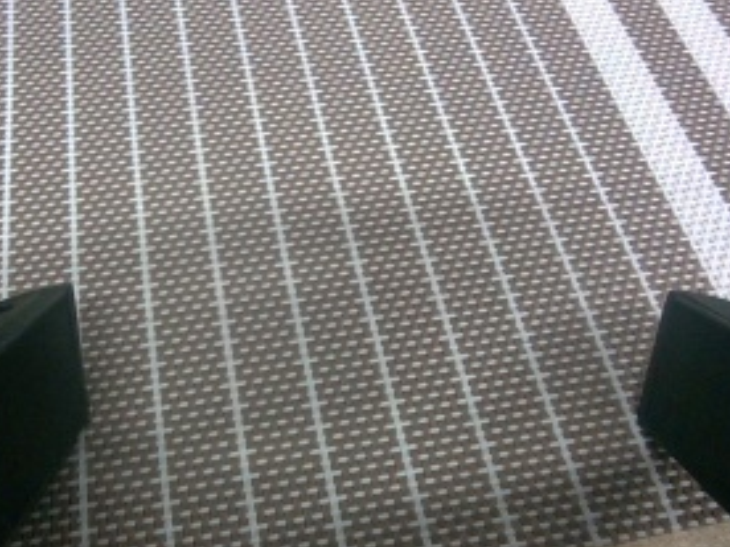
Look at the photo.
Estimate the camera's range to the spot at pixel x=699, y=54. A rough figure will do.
5 inches.
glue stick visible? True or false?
False.
